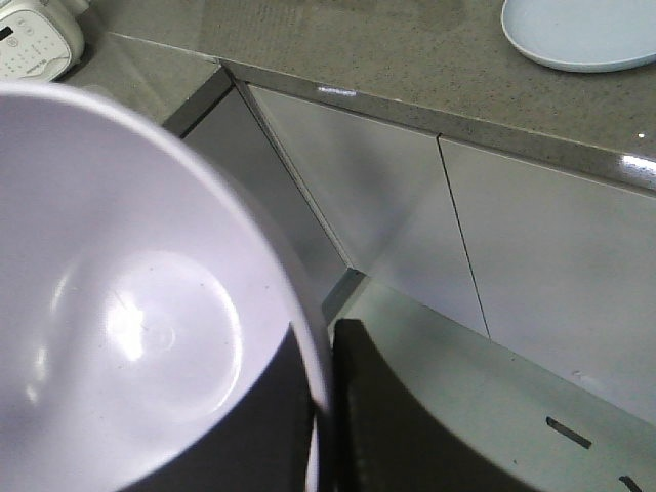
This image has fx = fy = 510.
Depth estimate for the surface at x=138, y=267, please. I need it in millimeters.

158 mm

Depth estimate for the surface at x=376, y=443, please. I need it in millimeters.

69 mm

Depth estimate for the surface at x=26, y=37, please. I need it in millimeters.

954 mm

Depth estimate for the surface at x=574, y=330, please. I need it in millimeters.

858 mm

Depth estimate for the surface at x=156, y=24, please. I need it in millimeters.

1030 mm

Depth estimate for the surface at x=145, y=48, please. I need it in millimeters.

989 mm

